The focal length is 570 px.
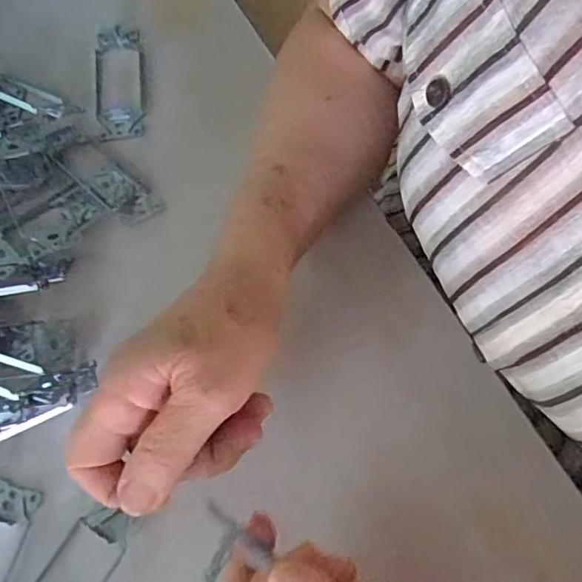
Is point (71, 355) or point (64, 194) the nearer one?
point (71, 355)

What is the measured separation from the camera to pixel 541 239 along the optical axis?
0.841 feet

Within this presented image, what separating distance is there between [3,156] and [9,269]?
93 mm

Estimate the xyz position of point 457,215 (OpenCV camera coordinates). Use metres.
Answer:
(0.082, -0.037, 0.277)

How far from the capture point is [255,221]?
0.304 meters

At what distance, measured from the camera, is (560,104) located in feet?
0.745

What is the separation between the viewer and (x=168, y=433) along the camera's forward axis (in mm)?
247

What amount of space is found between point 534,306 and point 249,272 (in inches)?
5.38

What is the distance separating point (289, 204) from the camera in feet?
1.049

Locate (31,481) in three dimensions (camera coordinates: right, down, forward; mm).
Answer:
(-155, 114, 340)

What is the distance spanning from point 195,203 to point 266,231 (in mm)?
100

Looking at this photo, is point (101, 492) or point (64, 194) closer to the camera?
point (101, 492)

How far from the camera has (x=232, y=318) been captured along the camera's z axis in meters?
0.268

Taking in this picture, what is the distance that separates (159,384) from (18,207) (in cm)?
21.6

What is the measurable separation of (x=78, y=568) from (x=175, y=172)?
0.260 meters

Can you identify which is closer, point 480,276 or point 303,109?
point 480,276

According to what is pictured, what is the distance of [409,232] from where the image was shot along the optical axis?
451mm

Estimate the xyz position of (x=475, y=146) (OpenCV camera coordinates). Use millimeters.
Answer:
(83, -66, 257)

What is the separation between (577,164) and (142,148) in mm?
304

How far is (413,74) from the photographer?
0.907 ft

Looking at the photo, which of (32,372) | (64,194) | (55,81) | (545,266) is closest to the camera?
(545,266)

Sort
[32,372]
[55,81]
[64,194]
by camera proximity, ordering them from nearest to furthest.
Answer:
[32,372], [64,194], [55,81]

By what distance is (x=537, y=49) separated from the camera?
0.227 metres
